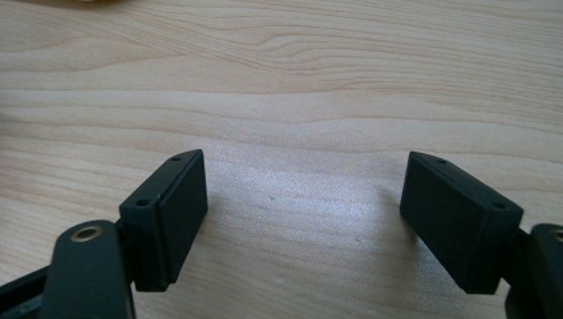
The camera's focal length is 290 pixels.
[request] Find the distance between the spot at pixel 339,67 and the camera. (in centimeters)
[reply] 13.7 centimeters
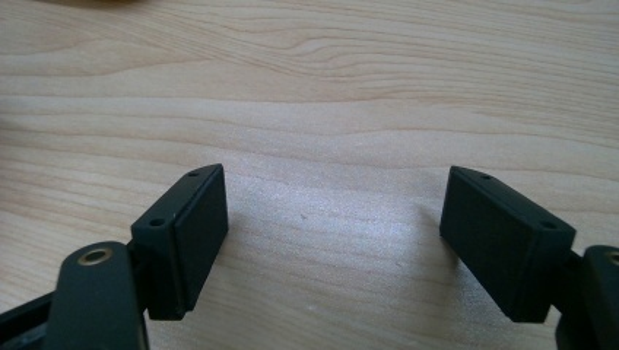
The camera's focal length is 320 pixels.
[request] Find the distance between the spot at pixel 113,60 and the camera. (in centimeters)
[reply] 13.9 centimeters
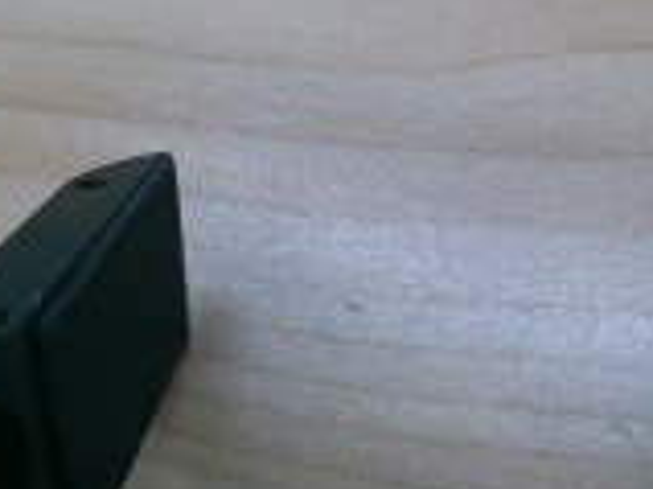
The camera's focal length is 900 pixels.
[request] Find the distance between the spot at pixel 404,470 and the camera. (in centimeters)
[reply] 9.7 centimeters
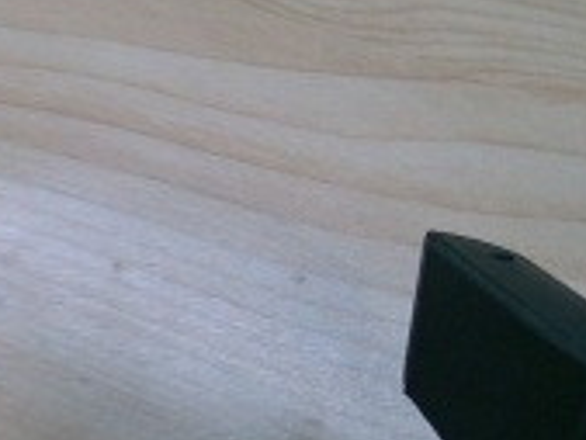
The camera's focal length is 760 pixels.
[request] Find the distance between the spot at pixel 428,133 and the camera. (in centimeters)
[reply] 16.2 centimeters
